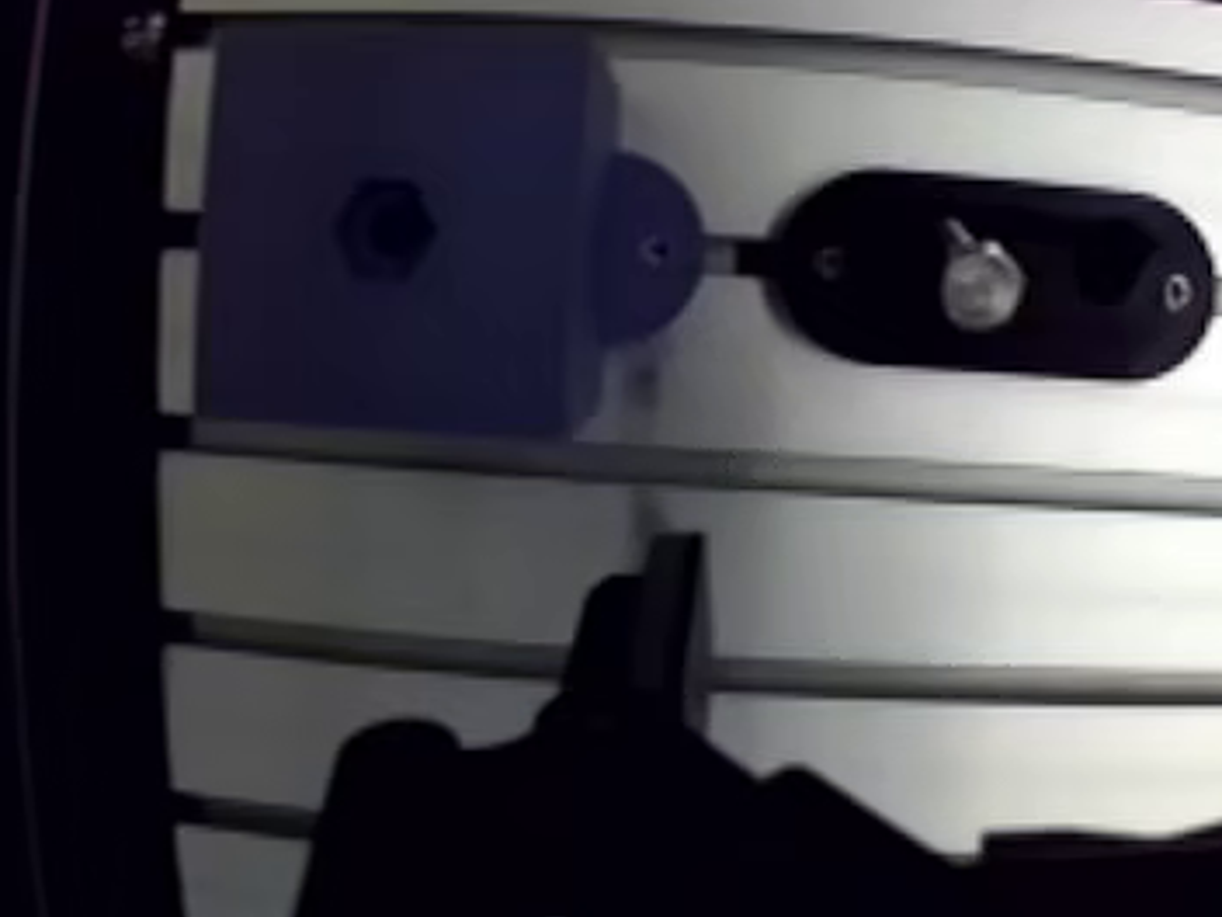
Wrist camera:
Q: Estimate depth: the blue block.
A: 238 millimetres
Q: Give an estimate of the overall length of the black oval holder.
A: 107 millimetres
Q: 60 millimetres of clearance, enough for the black oval holder? Reply YES or NO.
A: YES
Q: Give me the range from the camera to the black oval holder.
A: 263 millimetres
